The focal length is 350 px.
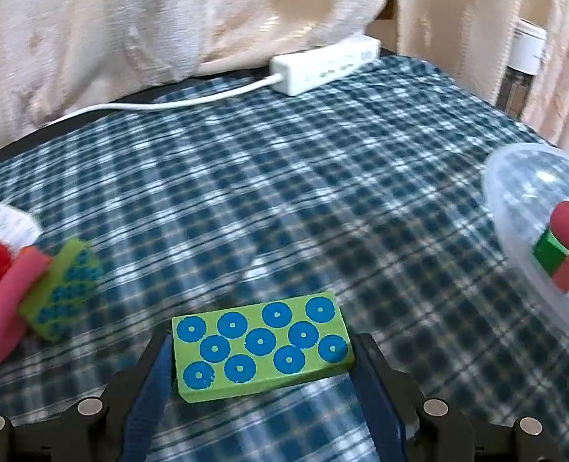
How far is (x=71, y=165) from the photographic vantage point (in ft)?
0.99

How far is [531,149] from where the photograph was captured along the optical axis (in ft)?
0.87

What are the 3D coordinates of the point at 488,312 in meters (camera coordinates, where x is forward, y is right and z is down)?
(0.186, 0.128, 0.049)

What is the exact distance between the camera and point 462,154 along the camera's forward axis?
0.30m

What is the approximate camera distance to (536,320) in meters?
0.18

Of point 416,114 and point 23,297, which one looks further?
point 416,114

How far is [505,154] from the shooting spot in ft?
0.82

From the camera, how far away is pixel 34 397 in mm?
143

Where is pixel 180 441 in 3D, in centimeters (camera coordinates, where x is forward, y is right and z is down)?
(13.7, -4.8, 9.9)

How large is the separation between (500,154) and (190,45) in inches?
13.16

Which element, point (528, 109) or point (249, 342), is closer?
point (249, 342)

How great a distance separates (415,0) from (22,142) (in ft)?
2.09

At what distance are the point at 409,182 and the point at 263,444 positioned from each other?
0.22 metres

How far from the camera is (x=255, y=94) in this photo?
38.5cm

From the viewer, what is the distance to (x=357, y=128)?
0.33m

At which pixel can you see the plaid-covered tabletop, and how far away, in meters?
(317,181), 0.271 meters

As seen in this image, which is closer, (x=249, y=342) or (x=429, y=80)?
(x=249, y=342)

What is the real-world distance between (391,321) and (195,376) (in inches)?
4.79
